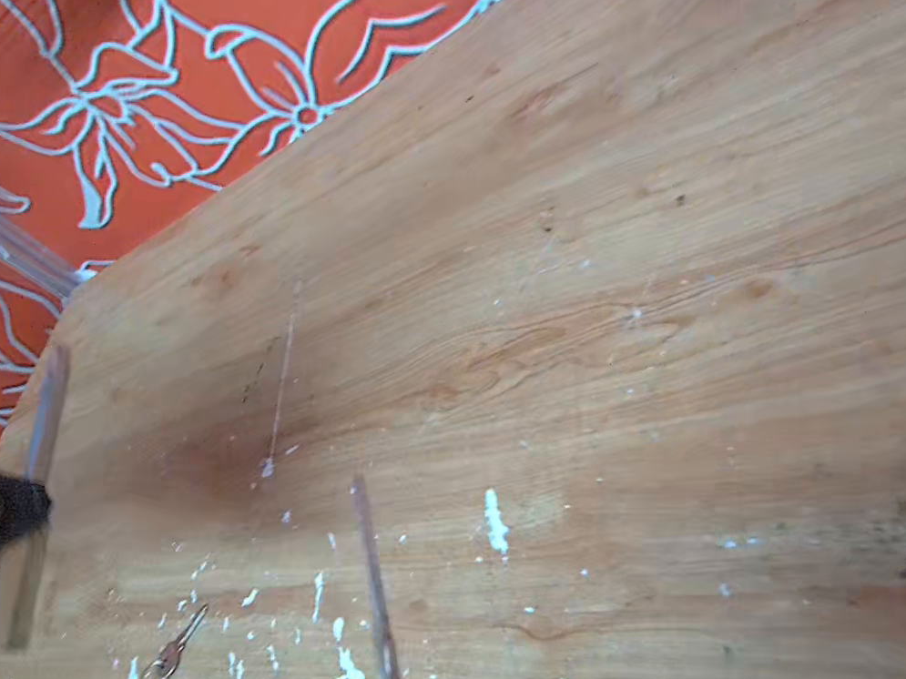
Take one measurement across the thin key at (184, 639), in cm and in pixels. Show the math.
Real size: about 4.9 cm
Edges: (156, 677), (208, 608)
Size in the image = sqrt((208 - 156)^2 + (677 - 608)^2) = 86 px
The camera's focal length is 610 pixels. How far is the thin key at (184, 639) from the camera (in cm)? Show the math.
Distance from the camera = focal length * real size / size in the image = 610 * 4.9 / 86 = 34.8 cm
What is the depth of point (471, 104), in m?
0.441
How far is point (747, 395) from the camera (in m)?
0.222
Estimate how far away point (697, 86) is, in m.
0.311
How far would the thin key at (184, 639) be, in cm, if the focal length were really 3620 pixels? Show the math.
Distance from the camera = focal length * real size / size in the image = 3620 * 4.9 / 86 = 206.3 cm
